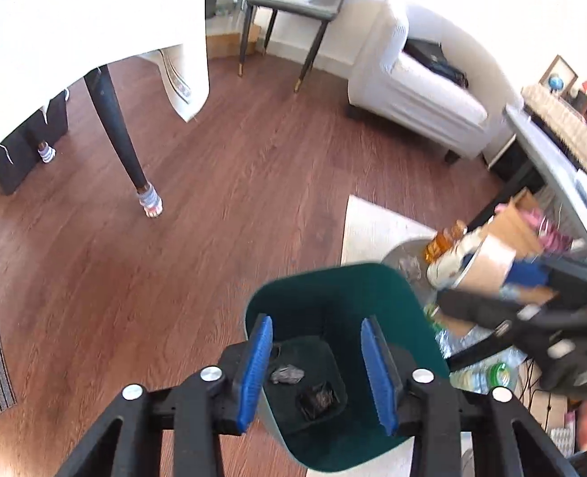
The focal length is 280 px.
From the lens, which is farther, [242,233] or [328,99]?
[328,99]

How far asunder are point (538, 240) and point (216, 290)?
59.4 cm

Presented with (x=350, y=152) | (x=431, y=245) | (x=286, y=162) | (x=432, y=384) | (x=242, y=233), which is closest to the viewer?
(x=432, y=384)

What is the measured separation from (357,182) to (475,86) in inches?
34.03

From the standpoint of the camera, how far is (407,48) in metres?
1.043

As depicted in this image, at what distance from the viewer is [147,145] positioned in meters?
0.761

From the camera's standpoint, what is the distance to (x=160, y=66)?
1.186ft

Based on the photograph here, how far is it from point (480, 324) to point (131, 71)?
1598mm

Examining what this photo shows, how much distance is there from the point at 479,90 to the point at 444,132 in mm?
332

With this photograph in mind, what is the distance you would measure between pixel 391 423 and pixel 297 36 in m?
1.802

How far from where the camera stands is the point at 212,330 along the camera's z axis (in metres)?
0.518

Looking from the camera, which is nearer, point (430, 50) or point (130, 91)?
point (130, 91)

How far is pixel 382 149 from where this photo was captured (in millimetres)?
1077

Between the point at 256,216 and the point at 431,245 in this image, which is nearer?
the point at 431,245

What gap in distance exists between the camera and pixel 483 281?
0.117 m

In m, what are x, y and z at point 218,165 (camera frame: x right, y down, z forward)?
(-0.226, -0.218, 0.781)

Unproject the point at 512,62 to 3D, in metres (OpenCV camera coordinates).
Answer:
(1.292, -1.116, 1.016)

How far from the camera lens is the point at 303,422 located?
17.23 inches

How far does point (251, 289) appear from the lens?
1.940ft

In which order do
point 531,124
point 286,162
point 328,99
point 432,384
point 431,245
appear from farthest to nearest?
point 328,99
point 286,162
point 431,245
point 531,124
point 432,384

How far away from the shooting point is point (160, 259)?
0.575m

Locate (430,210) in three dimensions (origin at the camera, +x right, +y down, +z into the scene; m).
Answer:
(0.502, -0.109, 0.929)

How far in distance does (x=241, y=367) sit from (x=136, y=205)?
690 millimetres
